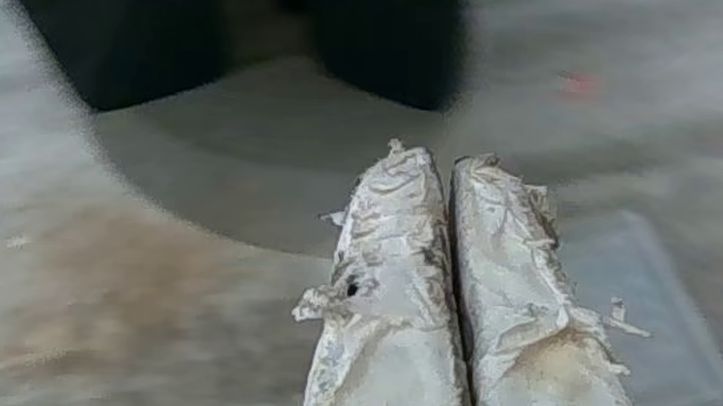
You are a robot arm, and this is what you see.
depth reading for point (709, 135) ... 110.3 cm
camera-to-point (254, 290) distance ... 99.3 cm
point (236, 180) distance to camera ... 115.0 cm
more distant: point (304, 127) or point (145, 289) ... Point (304, 127)
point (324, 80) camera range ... 130.3 cm
